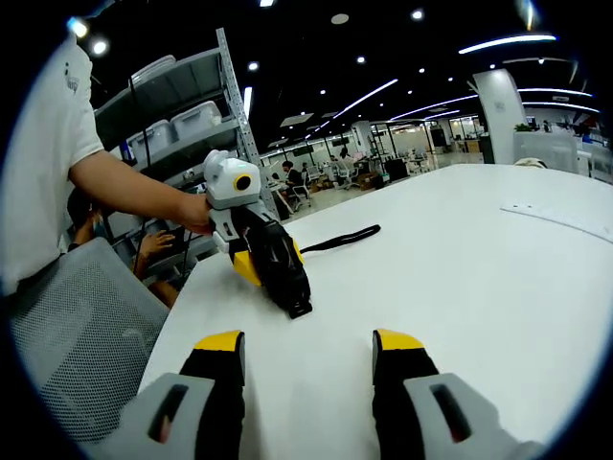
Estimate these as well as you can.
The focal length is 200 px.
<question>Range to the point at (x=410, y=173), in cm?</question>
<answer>Approximately 402.9 cm.</answer>
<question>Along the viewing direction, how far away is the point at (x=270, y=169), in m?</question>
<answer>Approximately 5.276 m.</answer>
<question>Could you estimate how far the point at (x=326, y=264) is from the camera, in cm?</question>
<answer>Maybe 27.9 cm.</answer>
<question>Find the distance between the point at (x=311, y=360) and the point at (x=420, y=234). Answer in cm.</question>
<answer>The distance is about 23.0 cm.</answer>
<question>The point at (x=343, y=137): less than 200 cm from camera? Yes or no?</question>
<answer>no</answer>
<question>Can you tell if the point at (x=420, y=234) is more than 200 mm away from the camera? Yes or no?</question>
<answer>yes</answer>
